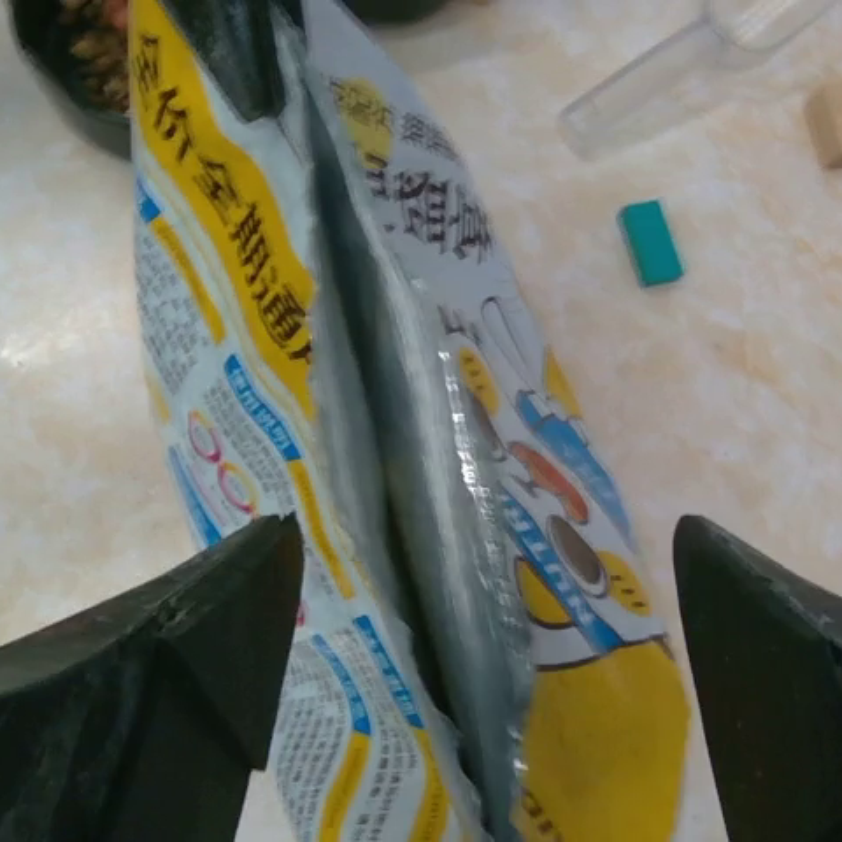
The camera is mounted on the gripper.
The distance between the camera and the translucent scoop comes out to 49.3 centimetres.
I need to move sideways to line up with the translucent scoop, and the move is 10.0 centimetres right.
